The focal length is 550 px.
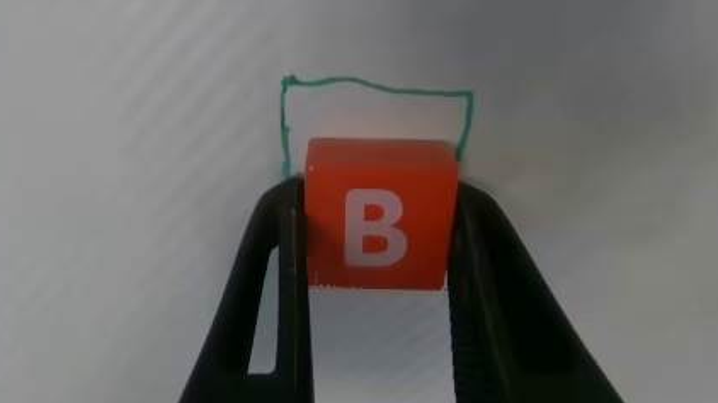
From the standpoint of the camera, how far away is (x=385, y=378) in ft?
0.491

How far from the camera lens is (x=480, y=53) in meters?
0.113

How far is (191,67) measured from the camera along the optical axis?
11.1 centimetres

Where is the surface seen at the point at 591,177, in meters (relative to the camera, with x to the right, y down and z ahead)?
(0.052, -0.005, 0.127)

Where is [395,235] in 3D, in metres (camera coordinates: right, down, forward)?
(0.007, 0.007, 0.113)

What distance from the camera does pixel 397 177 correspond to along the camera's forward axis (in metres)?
0.108

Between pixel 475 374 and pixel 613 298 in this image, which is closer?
pixel 475 374

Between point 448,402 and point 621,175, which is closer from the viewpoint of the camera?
point 621,175

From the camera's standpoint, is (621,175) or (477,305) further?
(621,175)

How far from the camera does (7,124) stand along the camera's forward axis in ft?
0.374

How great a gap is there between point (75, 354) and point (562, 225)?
0.129 m

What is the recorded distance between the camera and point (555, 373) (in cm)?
8.3

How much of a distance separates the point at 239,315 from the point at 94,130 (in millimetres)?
57

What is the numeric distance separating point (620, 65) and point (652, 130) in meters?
0.017

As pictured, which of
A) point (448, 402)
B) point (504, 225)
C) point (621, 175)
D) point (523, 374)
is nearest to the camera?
point (523, 374)

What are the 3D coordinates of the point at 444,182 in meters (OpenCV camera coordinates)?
(0.017, -0.004, 0.109)

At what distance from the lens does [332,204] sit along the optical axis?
110mm

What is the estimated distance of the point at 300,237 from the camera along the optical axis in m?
0.105

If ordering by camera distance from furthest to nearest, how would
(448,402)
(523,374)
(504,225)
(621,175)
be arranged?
1. (448,402)
2. (621,175)
3. (504,225)
4. (523,374)

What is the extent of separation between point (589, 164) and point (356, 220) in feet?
0.179

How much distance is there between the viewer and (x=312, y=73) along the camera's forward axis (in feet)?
0.371

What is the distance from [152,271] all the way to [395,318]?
2.45 inches

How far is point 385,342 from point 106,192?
79mm
